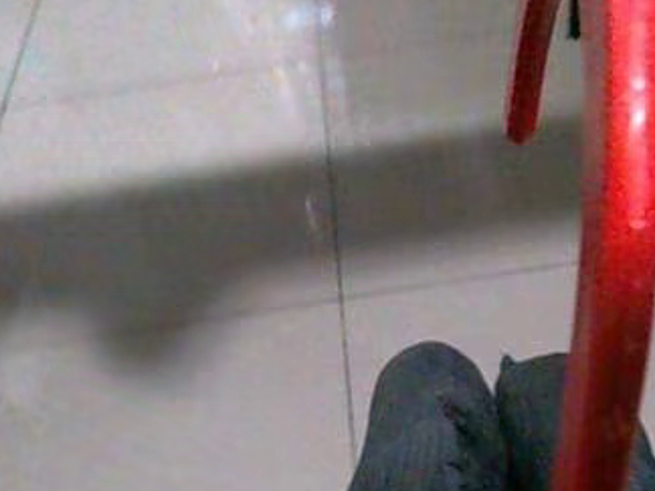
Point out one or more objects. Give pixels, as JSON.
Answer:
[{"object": "red hanger", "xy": [609, 237]}]

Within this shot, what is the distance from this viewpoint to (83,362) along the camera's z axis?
102.9 cm

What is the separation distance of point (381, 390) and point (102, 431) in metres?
0.914

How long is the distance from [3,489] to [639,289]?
3.273 ft

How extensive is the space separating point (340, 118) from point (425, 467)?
1.204 meters

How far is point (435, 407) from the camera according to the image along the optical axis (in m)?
0.072

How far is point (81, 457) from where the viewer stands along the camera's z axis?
0.939 meters

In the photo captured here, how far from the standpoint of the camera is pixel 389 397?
0.086 meters

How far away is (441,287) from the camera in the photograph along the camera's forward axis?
3.268ft

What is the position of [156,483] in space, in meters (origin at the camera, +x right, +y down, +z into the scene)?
(-0.186, 0.262, 0.896)

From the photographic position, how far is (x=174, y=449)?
0.920 metres

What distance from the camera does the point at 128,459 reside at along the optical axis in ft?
3.033

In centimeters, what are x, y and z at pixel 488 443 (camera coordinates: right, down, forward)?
(1.4, 1.7, 6.8)

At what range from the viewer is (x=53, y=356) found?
1.046 m
